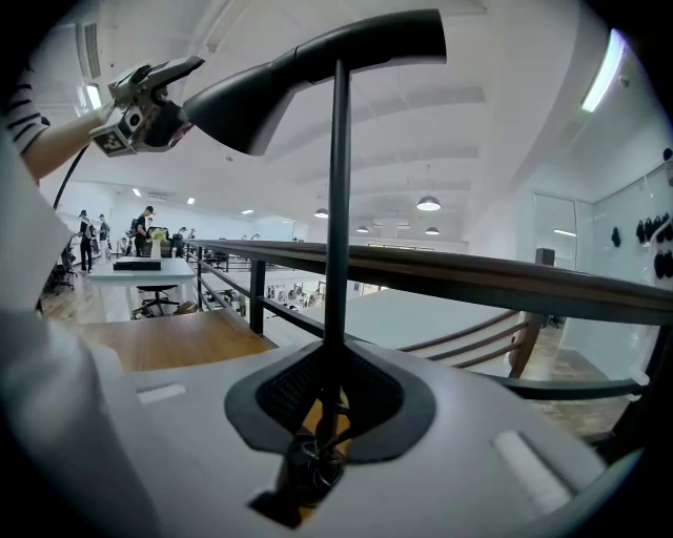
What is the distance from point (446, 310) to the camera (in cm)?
152.3

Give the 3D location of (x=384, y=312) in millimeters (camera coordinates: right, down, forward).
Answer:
(616, 561, 1850)

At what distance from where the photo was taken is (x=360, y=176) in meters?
4.398

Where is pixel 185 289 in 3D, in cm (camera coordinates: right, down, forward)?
(-113.5, 17.6, 95.8)

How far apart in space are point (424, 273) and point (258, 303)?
638 mm

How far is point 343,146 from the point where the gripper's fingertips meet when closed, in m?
0.151

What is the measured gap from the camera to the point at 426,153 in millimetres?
2959

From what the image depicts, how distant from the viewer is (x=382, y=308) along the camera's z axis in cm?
187.7

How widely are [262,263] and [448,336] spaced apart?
184.6cm

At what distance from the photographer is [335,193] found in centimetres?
11.2

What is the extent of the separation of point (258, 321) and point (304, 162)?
481.5 cm

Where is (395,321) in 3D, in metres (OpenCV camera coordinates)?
(0.735, 0.644, 1.759)

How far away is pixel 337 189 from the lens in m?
0.112

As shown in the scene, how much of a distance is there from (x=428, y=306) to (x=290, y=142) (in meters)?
4.492

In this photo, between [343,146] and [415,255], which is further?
[415,255]

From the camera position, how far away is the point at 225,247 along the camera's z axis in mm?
763

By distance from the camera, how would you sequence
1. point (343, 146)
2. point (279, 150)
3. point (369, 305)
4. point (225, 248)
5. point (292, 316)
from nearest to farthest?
point (343, 146) → point (292, 316) → point (225, 248) → point (369, 305) → point (279, 150)

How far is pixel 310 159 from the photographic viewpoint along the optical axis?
13.023 ft

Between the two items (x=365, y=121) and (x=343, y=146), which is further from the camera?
(x=365, y=121)

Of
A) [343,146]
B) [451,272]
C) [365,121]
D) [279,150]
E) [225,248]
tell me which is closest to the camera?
[343,146]

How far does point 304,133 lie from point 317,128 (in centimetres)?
36.1

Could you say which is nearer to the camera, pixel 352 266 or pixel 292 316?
pixel 352 266

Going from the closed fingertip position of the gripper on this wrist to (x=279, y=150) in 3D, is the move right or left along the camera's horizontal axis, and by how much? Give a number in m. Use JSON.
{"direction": "left", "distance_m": 1.467}

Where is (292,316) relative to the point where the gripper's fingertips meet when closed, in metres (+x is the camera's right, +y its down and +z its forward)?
(-0.127, 0.112, 0.395)

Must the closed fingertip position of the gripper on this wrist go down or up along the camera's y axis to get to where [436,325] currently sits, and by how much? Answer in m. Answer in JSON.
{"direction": "down", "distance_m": 0.595}

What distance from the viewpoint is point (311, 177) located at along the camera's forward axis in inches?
192.28

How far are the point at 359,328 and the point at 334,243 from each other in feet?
6.651
